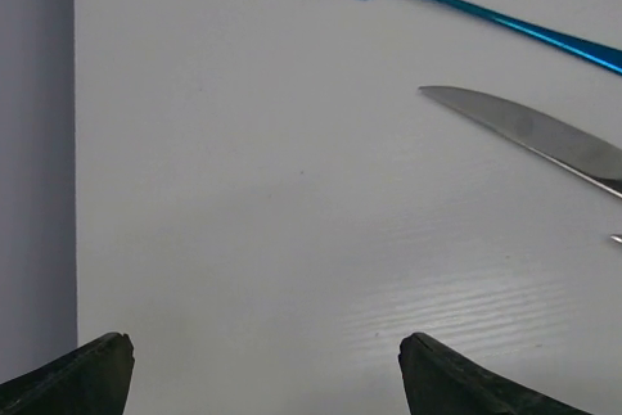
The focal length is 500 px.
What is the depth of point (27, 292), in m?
0.34
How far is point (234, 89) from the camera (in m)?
0.32
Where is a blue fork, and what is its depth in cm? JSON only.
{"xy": [485, 12], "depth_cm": 25.4}
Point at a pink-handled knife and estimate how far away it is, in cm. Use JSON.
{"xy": [555, 148], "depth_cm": 23.1}
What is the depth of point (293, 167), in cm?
29.1
